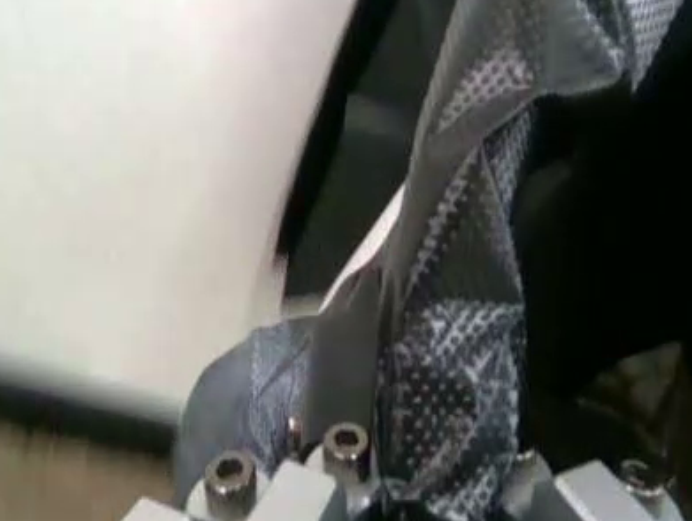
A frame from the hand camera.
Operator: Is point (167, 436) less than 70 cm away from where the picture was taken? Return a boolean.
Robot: true
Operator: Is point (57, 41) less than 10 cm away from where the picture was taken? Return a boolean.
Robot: false
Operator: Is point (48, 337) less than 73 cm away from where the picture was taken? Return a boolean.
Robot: true
